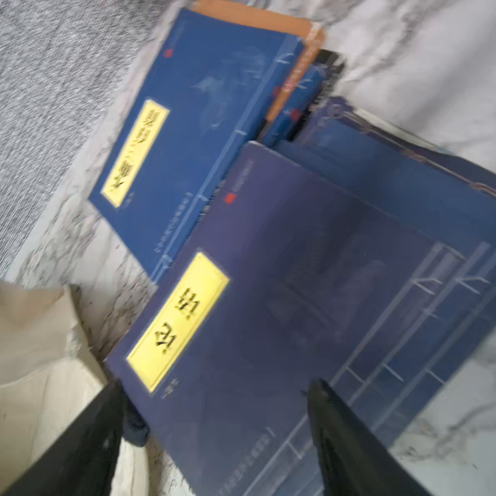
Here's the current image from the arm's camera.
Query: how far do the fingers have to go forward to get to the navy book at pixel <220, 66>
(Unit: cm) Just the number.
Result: 19.3
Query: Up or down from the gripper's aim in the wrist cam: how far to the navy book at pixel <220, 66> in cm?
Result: up by 10.6
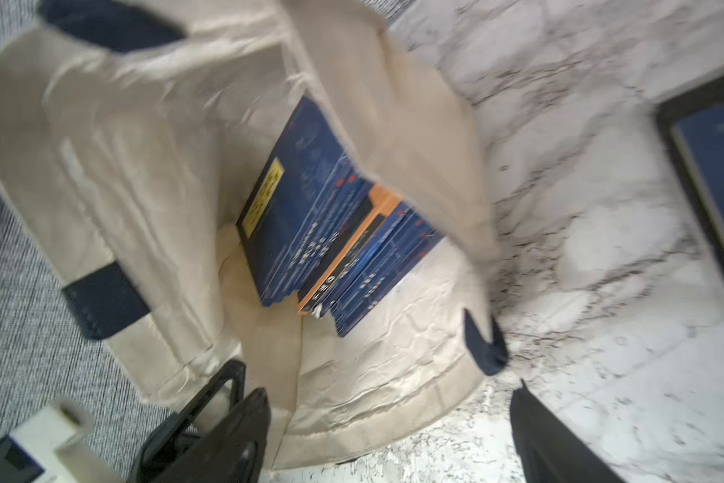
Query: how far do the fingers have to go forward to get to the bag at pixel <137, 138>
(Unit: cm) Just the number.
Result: 14.0
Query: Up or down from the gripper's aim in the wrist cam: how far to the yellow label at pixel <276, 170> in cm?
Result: up by 1.8
